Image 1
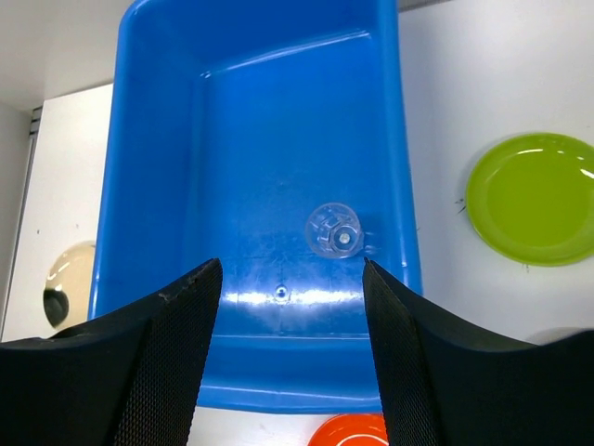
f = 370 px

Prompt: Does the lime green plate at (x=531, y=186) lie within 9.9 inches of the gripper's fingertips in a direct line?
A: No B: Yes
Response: A

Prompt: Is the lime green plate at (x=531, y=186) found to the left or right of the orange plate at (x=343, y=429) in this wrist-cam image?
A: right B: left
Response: A

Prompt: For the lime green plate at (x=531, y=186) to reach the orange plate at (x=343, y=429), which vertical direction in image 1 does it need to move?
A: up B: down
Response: B

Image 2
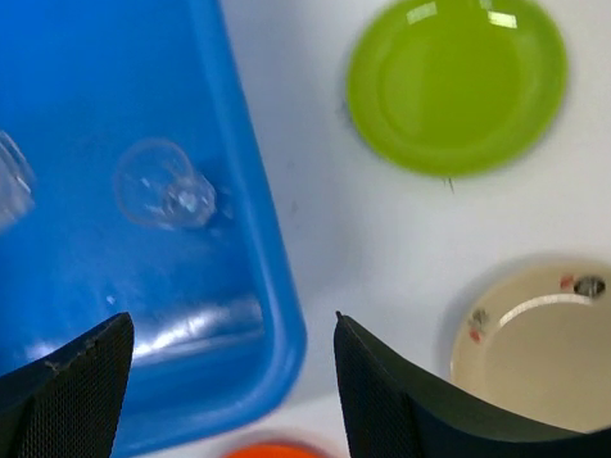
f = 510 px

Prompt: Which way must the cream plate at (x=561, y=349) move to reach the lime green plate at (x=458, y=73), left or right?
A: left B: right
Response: A

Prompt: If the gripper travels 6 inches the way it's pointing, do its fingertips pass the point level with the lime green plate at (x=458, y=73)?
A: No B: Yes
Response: A

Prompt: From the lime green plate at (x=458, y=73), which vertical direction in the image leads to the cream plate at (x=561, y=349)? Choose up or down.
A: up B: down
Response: B

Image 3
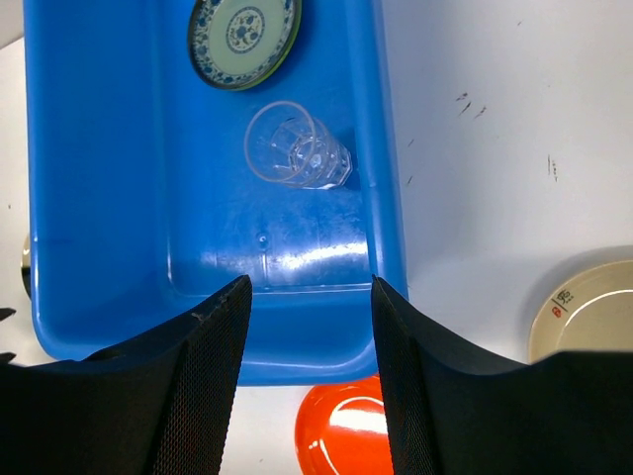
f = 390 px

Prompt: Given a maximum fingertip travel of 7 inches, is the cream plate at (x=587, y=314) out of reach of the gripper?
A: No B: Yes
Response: B

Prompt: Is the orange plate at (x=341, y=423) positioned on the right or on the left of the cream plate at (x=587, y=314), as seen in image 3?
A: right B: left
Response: B

